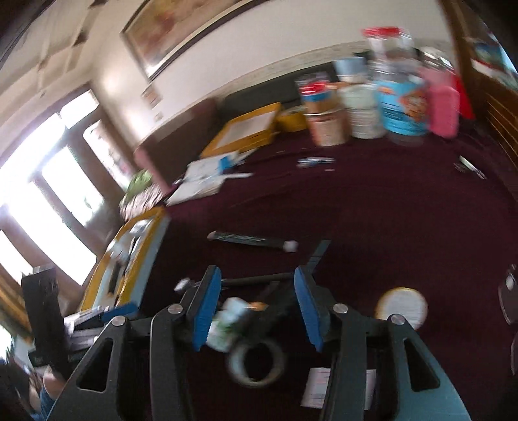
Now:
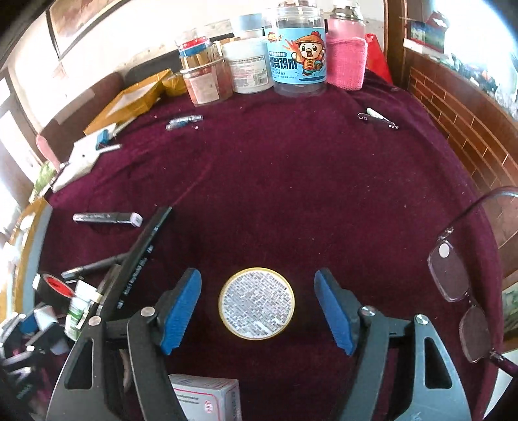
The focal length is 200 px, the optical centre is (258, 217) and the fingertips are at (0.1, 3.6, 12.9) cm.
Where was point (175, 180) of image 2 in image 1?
[324, 216]
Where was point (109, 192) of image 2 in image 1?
[248, 217]
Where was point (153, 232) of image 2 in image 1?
[315, 258]
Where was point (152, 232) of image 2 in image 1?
[315, 258]
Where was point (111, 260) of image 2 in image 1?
[267, 277]
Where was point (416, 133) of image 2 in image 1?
[498, 182]
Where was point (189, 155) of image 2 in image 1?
[332, 194]
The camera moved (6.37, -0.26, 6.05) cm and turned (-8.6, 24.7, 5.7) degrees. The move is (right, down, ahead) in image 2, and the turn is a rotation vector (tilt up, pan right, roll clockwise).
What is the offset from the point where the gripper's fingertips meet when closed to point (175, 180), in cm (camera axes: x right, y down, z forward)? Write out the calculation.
Match in image 1: (324, 216)
Lens distortion: too large to triangulate
Estimated depth ≈ 21.1 cm
Right of the camera ≈ -9.4 cm
Down from the camera ≈ -4.3 cm
Offset = (right, down, depth) − fingertips = (-9.4, -4.3, 21.1) − (0.1, 3.6, 12.9) = (-9.5, -7.9, 8.2) cm
Between the fingers? no
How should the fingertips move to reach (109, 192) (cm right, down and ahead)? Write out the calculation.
Match in image 1: (248, 217)
Lens distortion: too large to triangulate
Estimated depth ≈ 22.9 cm
Right of the camera ≈ -21.7 cm
Down from the camera ≈ -3.7 cm
Offset = (right, down, depth) − fingertips = (-21.7, -3.7, 22.9) − (0.1, 3.6, 12.9) = (-21.8, -7.3, 10.0) cm
Between the fingers? no
